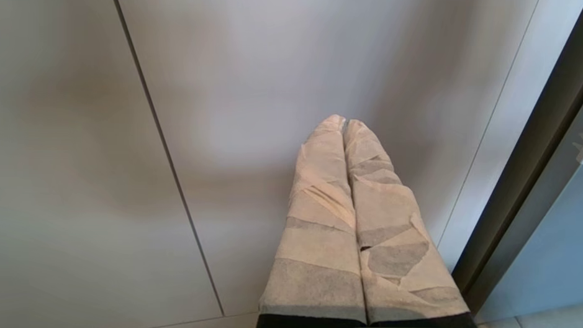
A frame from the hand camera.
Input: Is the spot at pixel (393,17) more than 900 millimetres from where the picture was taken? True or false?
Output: False
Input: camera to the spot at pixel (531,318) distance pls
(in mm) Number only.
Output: 1004
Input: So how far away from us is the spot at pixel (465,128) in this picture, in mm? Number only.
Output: 590
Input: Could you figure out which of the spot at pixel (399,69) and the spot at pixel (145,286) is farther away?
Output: spot at pixel (145,286)
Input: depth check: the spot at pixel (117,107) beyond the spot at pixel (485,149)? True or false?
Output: False
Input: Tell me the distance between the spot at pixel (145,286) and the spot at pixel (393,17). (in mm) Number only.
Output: 626
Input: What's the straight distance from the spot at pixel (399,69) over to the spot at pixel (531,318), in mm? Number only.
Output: 853
